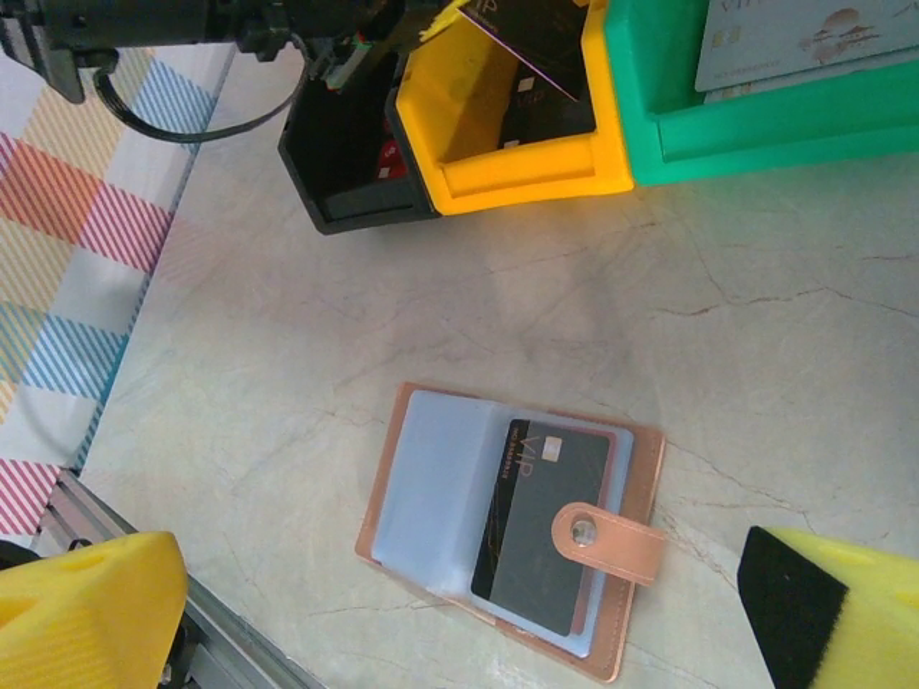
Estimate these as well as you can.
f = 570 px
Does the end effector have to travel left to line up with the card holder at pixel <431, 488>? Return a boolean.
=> True
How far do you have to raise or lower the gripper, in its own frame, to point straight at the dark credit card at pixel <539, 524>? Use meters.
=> Down: 0.113 m.
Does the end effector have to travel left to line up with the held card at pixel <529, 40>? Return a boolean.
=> False
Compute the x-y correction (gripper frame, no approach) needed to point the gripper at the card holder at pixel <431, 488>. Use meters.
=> Left: 0.013 m; down: 0.121 m.
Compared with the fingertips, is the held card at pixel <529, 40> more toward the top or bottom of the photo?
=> Top.
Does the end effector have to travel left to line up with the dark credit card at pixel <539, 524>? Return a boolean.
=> False
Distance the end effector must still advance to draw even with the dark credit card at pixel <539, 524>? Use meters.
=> 0.126 m.
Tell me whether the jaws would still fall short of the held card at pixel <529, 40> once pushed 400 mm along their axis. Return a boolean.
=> False
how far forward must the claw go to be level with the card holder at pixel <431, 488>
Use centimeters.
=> 16.0 cm.
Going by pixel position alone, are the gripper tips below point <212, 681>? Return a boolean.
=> False.
